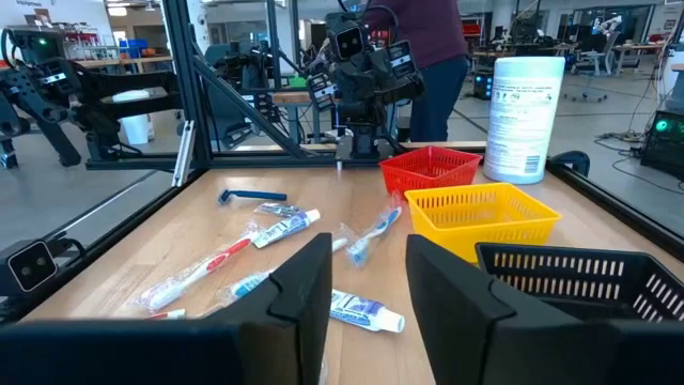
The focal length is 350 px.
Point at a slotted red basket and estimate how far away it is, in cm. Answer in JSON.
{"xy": [431, 167], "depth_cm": 67.0}
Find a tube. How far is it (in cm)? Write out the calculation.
Pixel: (300, 220)
Opposite edges: (253, 243), (318, 213)
Size in pixels = sqrt((318 - 253)**2 + (243 - 213)**2) = 72 px
True size ~ 10.3 cm
Distance = focal length * true size / size in pixels = 350 * 10.3 / 72 = 50.1 cm
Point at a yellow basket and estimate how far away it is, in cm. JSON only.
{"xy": [464, 215], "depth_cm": 47.0}
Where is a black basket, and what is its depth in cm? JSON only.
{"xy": [602, 283], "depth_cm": 33.2}
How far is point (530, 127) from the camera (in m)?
0.586
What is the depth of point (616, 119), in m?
3.898
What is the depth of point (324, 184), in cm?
66.6
